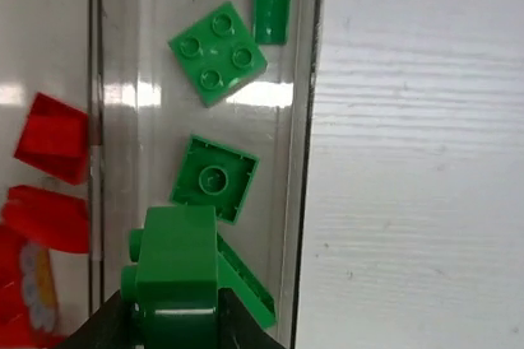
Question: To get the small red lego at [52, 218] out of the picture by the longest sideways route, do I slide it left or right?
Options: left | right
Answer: right

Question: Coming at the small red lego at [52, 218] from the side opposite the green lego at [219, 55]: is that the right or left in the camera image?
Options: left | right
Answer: left

